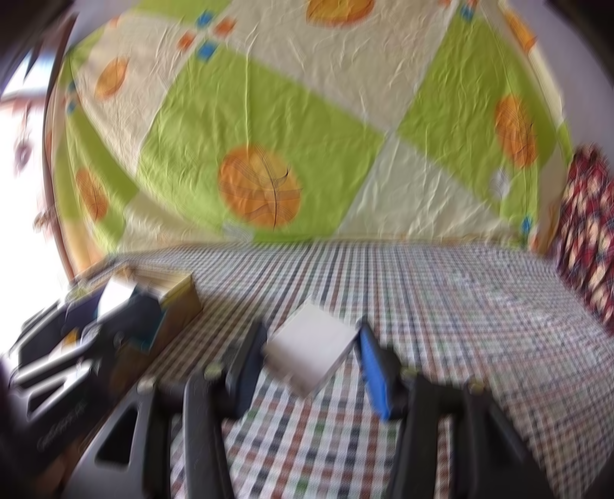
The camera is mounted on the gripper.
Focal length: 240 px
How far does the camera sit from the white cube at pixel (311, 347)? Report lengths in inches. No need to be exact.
Roughly 4 in.
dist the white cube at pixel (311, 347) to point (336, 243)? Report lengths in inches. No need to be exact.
Roughly 14 in.
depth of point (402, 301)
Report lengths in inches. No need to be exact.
Roughly 11 in.
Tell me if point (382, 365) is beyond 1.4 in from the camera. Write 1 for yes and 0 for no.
1
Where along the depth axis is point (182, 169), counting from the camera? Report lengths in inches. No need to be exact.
Roughly 16 in.
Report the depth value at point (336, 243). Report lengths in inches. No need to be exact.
Roughly 18 in.
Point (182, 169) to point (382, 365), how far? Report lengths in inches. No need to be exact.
Roughly 19 in.
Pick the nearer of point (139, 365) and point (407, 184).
Point (139, 365).
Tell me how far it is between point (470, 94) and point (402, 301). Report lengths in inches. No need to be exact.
Roughly 16 in.
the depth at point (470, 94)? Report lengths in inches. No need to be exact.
Roughly 11 in.
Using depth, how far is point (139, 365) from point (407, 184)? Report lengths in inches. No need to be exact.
Roughly 19 in.
